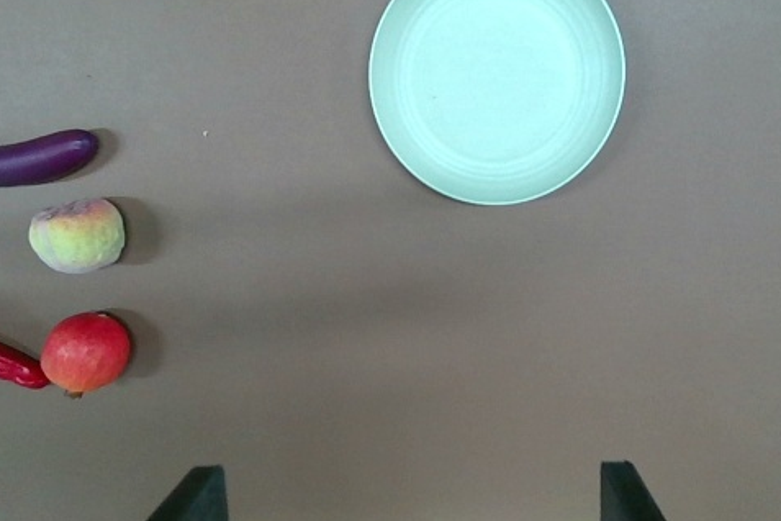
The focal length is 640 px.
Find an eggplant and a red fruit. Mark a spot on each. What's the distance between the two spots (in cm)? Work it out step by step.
Eggplant: at (38, 159), depth ≈ 59.7 cm
Red fruit: at (85, 351), depth ≈ 61.1 cm
Difference across the image ≈ 18.8 cm
Depth difference = 61.1 − 59.7 = 1.4 cm
Distance = √(difference across the image² + depth difference²) = √(18.8² + 1.4²) = 18.9 cm
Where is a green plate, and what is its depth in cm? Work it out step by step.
Pixel: (496, 67)
Edge pixels: (370, 72), (624, 72)
Size in pixels = 624 − 370 = 254 px
Physical size ≈ 22.1 cm
Distance from the camera = focal length × physical size ÷ size in pixels = 640 × 22.1 ÷ 254 = 55.7 cm
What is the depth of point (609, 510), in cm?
14.1
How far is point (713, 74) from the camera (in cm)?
56.0
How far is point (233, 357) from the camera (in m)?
0.663
